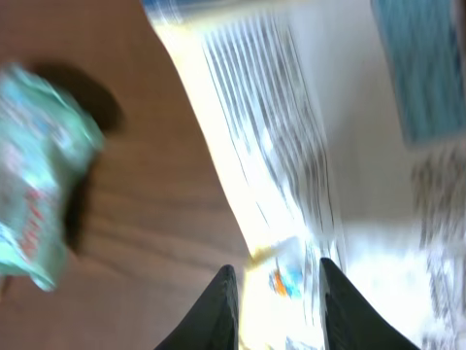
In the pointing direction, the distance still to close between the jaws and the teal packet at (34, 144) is 0.090 meters.
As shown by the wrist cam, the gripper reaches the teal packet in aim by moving up.
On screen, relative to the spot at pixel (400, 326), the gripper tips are higher.
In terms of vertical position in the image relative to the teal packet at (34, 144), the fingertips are further down.
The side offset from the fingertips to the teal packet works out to 0.129 meters left.
